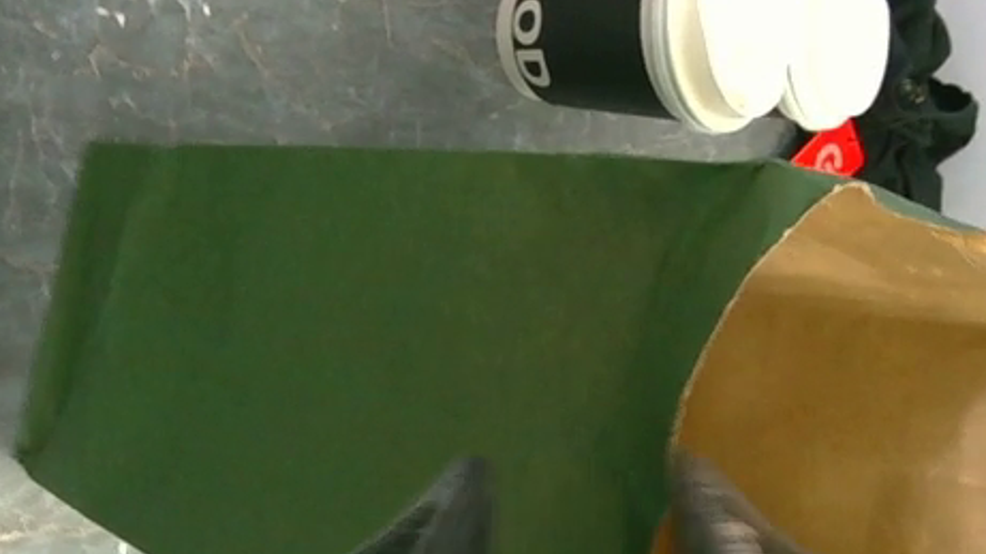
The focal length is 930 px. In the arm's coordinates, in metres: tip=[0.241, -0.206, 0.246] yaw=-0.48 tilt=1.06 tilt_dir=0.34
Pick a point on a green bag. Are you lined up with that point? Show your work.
Green bag: pixel (343, 313)
Where the gripper would land if lowered vertically: (576, 473)
Gap right in the image ≈ 0.011 m (measured in the arm's xy plane; from this camera angle, the point appears left of the landing spot)
Gap up in the image ≈ 0.018 m
Image right, in the arm's axes = (cos(yaw), sin(yaw)) = (cos(-0.48), sin(-0.48)) = (0.887, -0.462)
Image up, in the arm's axes = (-sin(yaw), cos(yaw)) = (0.462, 0.887)
Move = gap right × image right + gap up × image up = 0.011 × (0.887, -0.462) + 0.018 × (0.462, 0.887) = (0.018, 0.011) m
New position = tip + move = (0.241, -0.206) + (0.018, 0.011) = (0.259, -0.195) m
Length of the move = √(0.018² + 0.011²) = 0.021 m
Lined up (within 0.02 m)? 0.021 ≥ 0.02, so no
